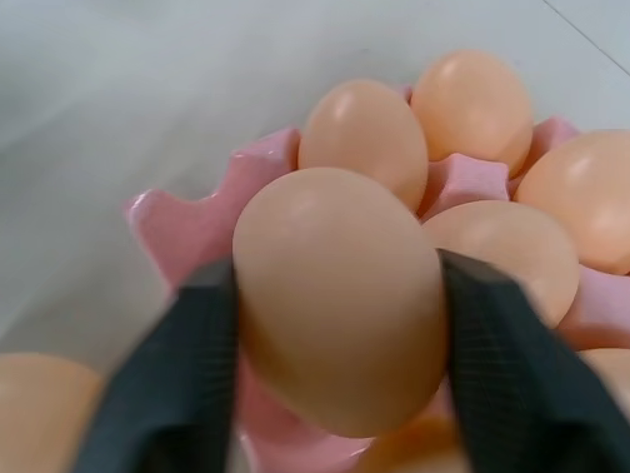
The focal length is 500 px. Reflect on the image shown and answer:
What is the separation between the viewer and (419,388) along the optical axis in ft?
0.270

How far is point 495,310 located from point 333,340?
0.025 metres

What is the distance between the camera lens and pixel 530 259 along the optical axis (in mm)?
113

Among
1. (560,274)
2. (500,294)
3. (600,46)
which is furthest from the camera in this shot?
(600,46)

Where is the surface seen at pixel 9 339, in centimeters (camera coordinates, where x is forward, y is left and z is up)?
(14.1, 8.8, -3.0)

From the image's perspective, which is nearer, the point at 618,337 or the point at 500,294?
the point at 500,294

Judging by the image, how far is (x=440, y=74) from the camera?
154mm

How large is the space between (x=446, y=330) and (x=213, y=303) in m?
0.040

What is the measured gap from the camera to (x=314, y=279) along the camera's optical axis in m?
0.079

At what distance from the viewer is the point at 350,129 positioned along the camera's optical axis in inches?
5.29

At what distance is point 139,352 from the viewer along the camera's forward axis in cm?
6.4

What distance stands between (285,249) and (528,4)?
0.829ft

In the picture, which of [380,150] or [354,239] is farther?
[380,150]

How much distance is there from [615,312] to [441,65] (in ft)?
0.288

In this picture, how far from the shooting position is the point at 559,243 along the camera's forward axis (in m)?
0.117

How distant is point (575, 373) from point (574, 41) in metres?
0.241

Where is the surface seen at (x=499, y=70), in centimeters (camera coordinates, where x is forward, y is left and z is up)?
(15.5, -5.8, 5.2)

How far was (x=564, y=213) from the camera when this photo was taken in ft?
0.433

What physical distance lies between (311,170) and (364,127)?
4.4cm

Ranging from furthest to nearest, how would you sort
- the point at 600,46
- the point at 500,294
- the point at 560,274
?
1. the point at 600,46
2. the point at 560,274
3. the point at 500,294

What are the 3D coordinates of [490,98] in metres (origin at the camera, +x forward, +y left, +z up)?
(0.149, -0.054, 0.042)

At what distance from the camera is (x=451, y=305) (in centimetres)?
8.6

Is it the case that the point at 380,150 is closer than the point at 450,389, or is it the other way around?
the point at 450,389
